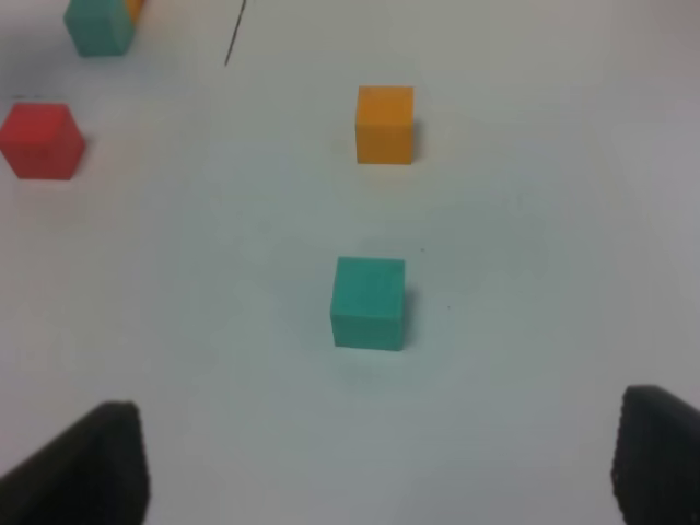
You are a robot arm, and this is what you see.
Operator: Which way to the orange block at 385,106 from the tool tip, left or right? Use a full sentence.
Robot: The side of the gripper that the orange block at 385,106 is on is the right.
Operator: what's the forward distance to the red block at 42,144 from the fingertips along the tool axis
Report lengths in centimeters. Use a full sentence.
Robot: Measured along the approach axis, the fingertips are short of the red block at 42,144 by 36.4 centimeters.
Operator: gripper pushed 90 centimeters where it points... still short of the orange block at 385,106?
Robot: Nope.
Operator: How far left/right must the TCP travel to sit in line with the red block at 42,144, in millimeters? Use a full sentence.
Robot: Laterally, the red block at 42,144 lies away from the gripper tips by 217 millimeters left.
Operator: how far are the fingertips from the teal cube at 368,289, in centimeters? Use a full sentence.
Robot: The teal cube at 368,289 is located 25.5 centimeters from the end effector's fingertips.
